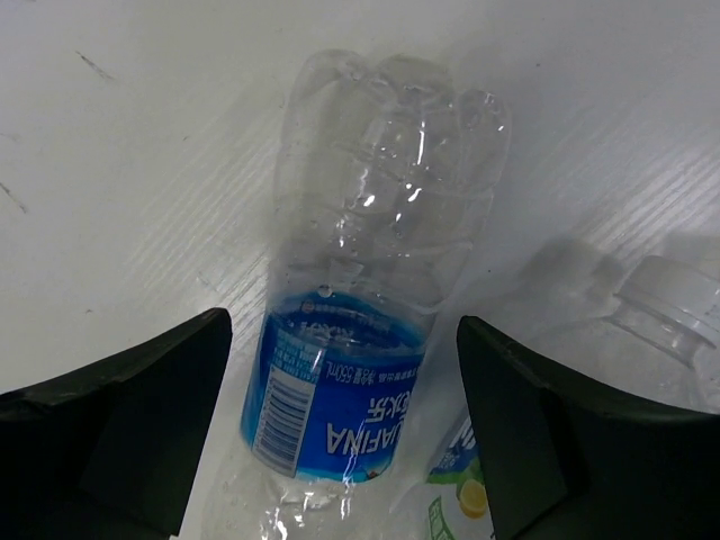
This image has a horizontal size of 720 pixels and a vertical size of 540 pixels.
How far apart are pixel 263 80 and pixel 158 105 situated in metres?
0.043

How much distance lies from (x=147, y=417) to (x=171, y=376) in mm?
13

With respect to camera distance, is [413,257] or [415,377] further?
[413,257]

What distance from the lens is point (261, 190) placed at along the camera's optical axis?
0.174m

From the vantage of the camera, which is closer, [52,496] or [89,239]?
[52,496]

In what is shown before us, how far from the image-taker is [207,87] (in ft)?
0.552

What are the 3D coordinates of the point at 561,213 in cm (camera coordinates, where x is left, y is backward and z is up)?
(-7.8, -17.1, 2.4)

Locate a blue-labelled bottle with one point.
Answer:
[366, 281]

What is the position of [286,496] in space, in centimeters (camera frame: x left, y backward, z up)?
(3.3, -19.7, -10.0)

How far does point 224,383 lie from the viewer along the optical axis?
0.619 feet

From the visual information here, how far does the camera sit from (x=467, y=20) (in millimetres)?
160

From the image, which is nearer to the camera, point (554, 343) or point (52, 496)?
point (52, 496)

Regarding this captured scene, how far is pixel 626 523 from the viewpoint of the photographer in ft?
0.201

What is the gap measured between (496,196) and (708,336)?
81 millimetres

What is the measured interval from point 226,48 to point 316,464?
0.493 ft

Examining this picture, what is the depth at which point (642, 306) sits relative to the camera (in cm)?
13.7

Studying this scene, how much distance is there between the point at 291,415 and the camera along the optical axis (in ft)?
0.419

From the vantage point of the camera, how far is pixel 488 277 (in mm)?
176
